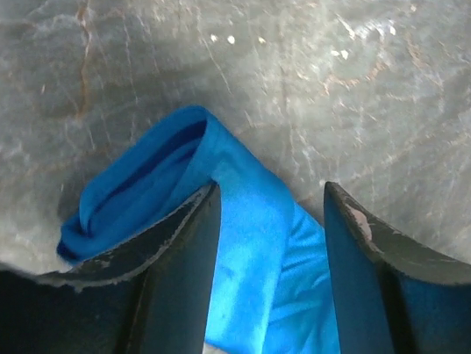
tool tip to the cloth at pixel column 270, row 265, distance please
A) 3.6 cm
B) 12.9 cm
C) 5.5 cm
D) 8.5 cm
C) 5.5 cm
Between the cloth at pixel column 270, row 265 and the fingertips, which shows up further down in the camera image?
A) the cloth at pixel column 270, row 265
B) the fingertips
A) the cloth at pixel column 270, row 265
